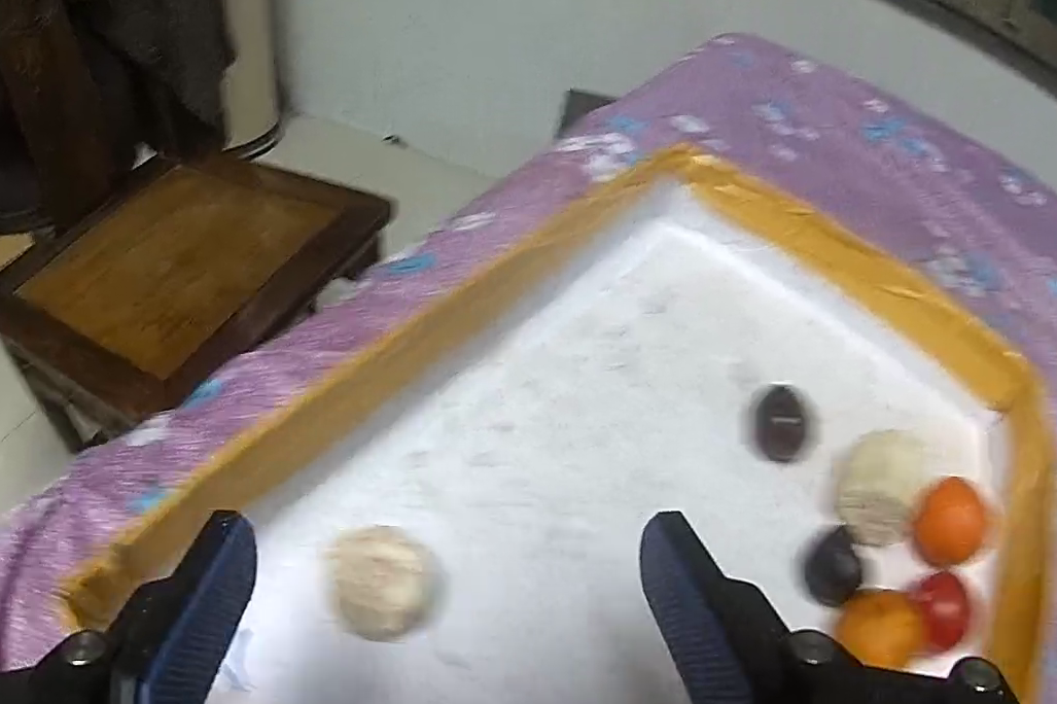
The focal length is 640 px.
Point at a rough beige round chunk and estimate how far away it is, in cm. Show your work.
Pixel: (383, 576)
Opposite edges: (330, 588), (435, 577)
Apparent span = √((435 − 330)² + (588 − 577)²) = 106 px
True span ≈ 2.6 cm
Distance from the camera = focal length × true span / apparent span = 640 × 2.6 / 106 = 15.7 cm
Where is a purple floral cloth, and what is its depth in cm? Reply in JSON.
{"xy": [732, 111], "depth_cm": 42.0}
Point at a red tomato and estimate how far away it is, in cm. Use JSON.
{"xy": [938, 595], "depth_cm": 14.0}
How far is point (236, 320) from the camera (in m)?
0.623
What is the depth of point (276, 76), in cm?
188.3
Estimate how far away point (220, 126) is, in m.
0.838
